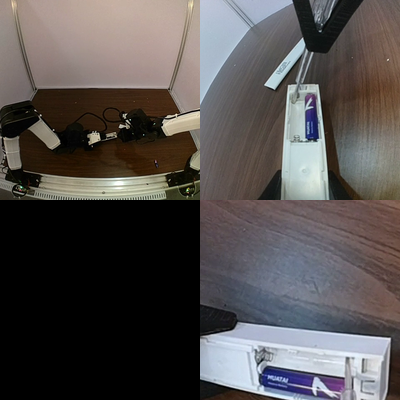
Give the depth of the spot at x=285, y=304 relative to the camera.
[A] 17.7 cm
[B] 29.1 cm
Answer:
A
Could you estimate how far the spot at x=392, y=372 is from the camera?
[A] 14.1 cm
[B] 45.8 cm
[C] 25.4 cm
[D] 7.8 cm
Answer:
A
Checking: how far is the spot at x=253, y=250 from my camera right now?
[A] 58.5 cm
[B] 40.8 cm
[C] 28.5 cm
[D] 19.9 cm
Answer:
D
